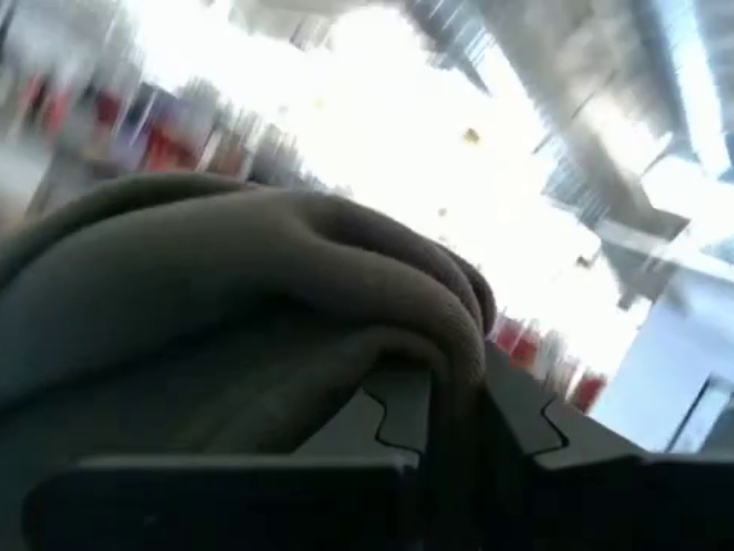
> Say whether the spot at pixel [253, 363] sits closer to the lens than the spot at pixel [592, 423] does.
No
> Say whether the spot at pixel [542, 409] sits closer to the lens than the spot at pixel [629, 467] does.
No
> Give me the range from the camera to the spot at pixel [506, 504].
About 6.7 centimetres.
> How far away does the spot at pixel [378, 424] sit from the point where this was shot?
Roughly 6.4 centimetres.
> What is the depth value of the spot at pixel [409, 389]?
That's 7.4 centimetres.
